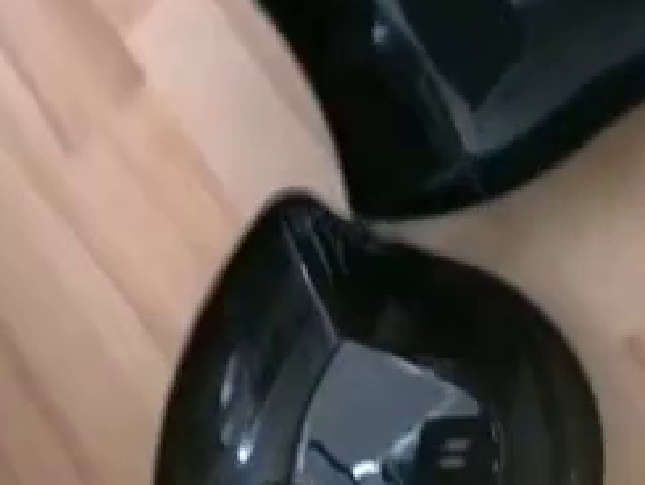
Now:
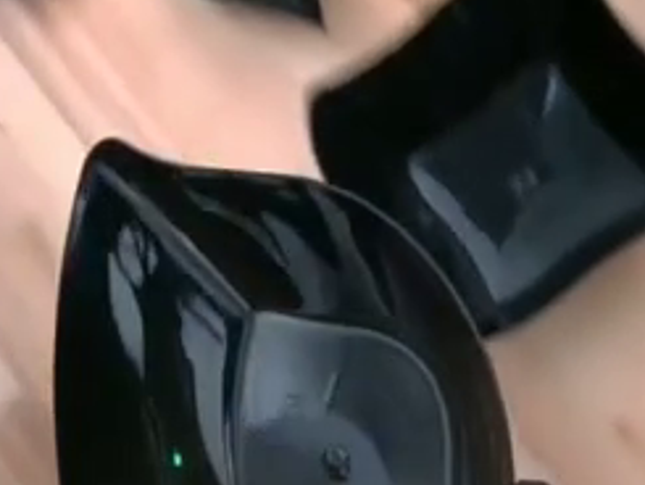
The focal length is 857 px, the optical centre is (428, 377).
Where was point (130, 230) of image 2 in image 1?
moved
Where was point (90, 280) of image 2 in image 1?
moved
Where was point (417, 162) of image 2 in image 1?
out of view
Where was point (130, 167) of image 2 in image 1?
moved
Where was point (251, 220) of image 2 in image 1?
moved
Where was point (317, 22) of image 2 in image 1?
out of view
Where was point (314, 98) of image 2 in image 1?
out of view
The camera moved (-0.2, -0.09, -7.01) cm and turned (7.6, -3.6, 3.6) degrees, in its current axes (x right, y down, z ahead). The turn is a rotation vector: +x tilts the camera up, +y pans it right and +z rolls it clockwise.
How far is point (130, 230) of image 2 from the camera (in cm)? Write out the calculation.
Match in image 1: it moved, so can't triangulate
Depth by eye ≈ 13.3 cm
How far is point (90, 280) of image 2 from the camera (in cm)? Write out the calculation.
Match in image 1: it moved, so can't triangulate
Depth by eye ≈ 13.6 cm
